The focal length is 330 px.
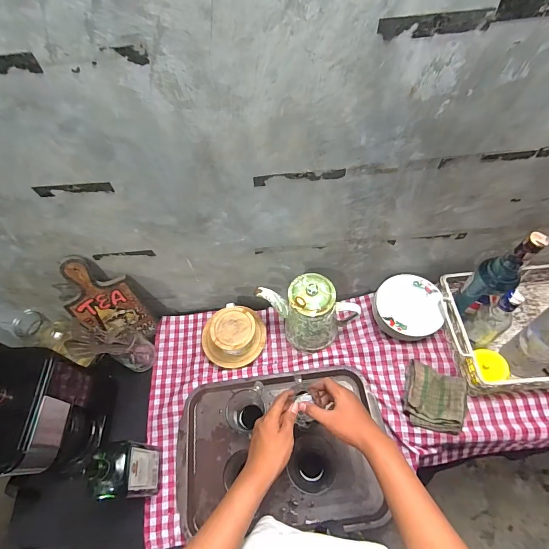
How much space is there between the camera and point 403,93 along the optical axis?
431mm

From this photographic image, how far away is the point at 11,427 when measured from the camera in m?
0.540

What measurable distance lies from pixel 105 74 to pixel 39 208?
0.303 metres

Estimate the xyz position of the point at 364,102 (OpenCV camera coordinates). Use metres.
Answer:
(0.118, -0.225, 0.436)

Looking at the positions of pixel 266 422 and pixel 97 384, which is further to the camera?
pixel 97 384

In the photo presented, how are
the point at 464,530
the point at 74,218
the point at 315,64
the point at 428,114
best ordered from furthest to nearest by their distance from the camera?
the point at 464,530 > the point at 74,218 > the point at 428,114 > the point at 315,64

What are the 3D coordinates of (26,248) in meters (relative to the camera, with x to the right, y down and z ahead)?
(-0.490, -0.051, 0.660)

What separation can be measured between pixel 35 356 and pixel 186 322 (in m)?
0.356

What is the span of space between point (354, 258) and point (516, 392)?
0.443 metres

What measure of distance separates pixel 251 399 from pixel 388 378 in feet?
1.022

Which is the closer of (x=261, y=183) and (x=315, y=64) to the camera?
(x=315, y=64)

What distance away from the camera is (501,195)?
0.603m

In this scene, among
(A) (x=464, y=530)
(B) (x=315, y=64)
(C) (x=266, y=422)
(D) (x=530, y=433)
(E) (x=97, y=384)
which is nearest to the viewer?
(B) (x=315, y=64)

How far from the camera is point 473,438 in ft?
2.199

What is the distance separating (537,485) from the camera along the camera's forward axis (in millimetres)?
1279

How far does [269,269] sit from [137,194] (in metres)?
0.326

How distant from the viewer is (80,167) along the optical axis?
1.622 ft

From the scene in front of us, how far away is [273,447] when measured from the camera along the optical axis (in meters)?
0.509

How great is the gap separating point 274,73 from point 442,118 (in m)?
0.243

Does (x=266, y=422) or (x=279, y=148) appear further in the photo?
(x=266, y=422)

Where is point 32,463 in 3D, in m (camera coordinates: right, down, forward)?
(-0.399, 0.312, 0.551)

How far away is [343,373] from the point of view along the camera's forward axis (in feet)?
2.549

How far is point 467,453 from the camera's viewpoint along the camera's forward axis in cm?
73.7
